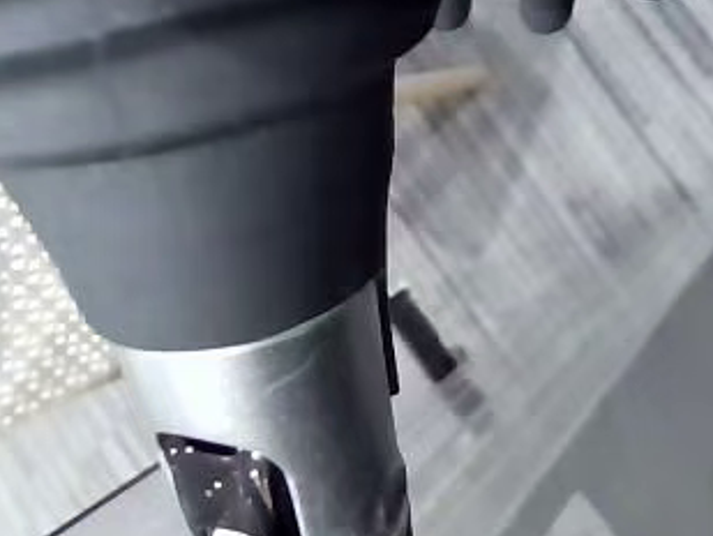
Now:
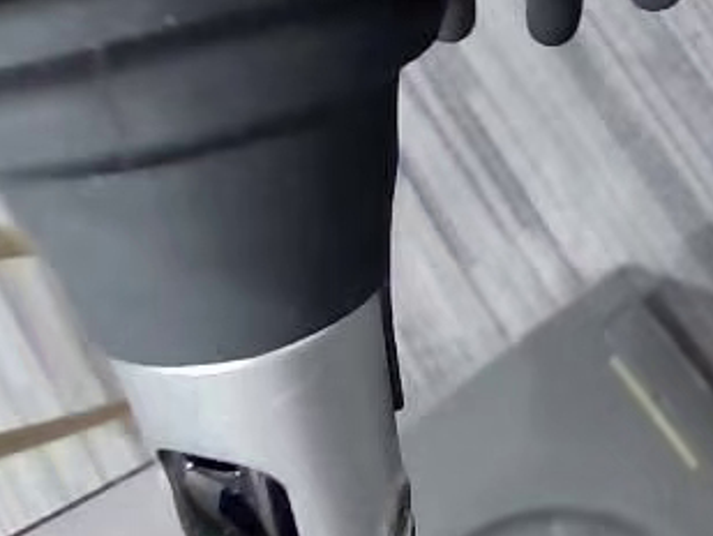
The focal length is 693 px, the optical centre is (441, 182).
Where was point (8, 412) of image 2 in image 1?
hidden
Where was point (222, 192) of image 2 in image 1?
on the gripper
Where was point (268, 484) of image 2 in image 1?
on the gripper
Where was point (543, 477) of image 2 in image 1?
out of view
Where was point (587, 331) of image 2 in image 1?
out of view
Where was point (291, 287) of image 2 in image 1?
on the gripper
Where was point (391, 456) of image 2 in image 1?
on the gripper
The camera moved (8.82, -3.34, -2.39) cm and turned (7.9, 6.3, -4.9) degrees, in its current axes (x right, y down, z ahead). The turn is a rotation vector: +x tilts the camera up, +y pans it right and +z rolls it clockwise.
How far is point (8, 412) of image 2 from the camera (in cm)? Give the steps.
Match in image 1: hidden, so can't triangulate
Depth: about 118.2 cm
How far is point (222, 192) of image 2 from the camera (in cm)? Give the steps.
Match in image 1: it moves with the camera, so can't triangulate
Depth: about 5.6 cm
